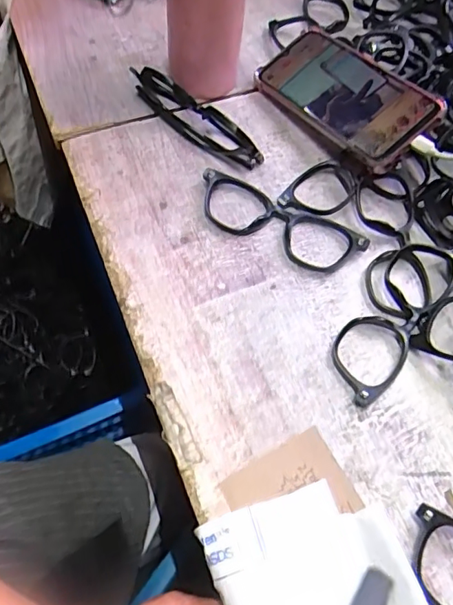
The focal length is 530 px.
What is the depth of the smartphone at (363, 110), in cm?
45.9
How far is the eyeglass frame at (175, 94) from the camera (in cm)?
45.2
